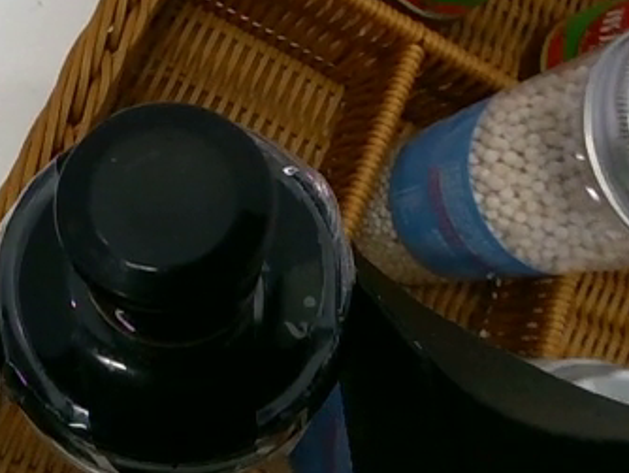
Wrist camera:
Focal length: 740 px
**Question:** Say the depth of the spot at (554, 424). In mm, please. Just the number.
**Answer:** 70

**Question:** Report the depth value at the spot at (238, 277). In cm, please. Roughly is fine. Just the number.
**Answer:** 8

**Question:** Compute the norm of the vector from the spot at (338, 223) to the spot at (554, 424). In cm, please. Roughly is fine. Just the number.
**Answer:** 6

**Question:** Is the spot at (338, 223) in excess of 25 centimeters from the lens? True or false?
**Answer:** False

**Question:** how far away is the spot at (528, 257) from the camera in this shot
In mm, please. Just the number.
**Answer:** 219

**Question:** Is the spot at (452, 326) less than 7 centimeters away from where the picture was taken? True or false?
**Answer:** False

